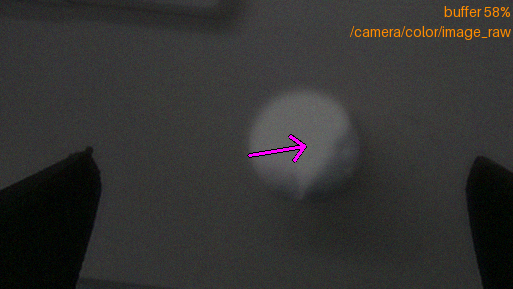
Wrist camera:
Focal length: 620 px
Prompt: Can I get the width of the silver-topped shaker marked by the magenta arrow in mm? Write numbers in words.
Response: fifty-six millimetres

